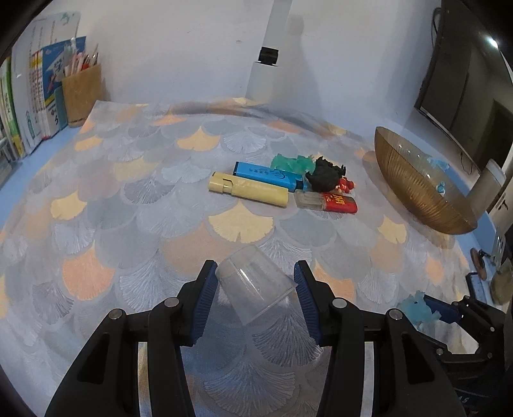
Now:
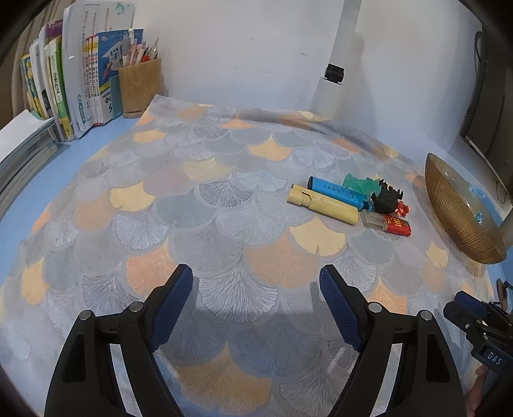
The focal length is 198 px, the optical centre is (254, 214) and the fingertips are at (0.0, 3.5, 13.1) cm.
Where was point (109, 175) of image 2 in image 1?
[51, 187]
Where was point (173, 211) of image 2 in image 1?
[100, 213]
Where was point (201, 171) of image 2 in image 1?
[128, 171]
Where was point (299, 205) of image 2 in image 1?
[221, 193]
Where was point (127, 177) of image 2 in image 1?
[66, 187]
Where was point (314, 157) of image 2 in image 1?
[244, 141]
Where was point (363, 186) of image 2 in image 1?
[292, 164]
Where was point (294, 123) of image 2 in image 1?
[227, 111]
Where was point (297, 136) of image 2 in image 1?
[228, 123]
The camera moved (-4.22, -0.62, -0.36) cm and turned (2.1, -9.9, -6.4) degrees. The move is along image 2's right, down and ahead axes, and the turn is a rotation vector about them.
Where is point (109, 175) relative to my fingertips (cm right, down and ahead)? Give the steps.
Match in image 1: (51, 187)
Lens distortion: too large to triangulate
Depth by eye ≈ 18.9 cm
Right of the camera ≈ -17.4 cm
Down from the camera ≈ -4.6 cm
Offset = (right, down, depth) − fingertips = (-17.4, -4.6, 18.9) − (0.0, 3.5, 13.1) = (-17.4, -8.1, 5.8) cm
Would the fingertips close on that exact spot? no
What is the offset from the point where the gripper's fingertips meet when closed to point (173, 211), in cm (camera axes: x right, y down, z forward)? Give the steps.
Match in image 1: (100, 213)
Lens distortion: too large to triangulate
Depth by eye ≈ 16.9 cm
Right of the camera ≈ -7.3 cm
Down from the camera ≈ -0.3 cm
Offset = (right, down, depth) − fingertips = (-7.3, -0.3, 16.9) − (0.0, 3.5, 13.1) = (-7.3, -3.8, 3.8) cm
Would the fingertips close on that exact spot? no
